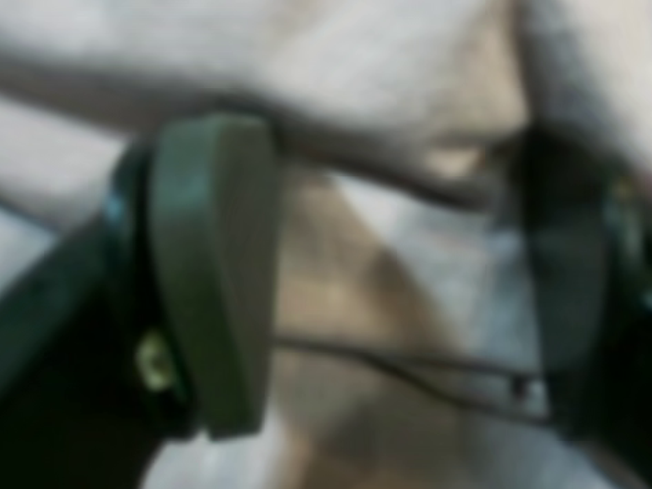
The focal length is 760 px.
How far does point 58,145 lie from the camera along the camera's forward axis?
0.12 meters

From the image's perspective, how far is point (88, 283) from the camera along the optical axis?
0.275ft

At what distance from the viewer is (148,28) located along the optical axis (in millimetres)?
111

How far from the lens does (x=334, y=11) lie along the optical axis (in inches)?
4.29

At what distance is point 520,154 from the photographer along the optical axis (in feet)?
0.36
